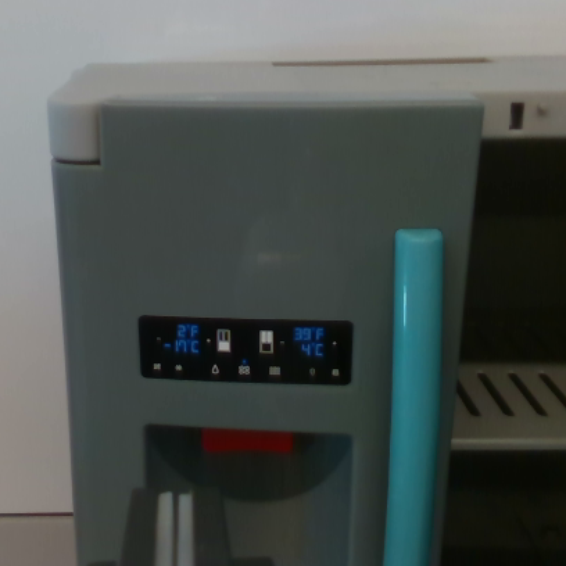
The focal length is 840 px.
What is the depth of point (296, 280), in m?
0.35
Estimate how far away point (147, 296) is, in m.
0.35
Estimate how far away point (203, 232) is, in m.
0.34
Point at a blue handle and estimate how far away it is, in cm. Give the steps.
Position in the image: (412, 440)
Endpoints: (392, 403), (439, 405)
Size in the image = sqrt((439 - 392)^2 + (405 - 403)^2) = 47 px
True size: about 1.9 cm
Distance = focal length * true size / size in the image = 840 * 1.9 / 47 = 34.0 cm
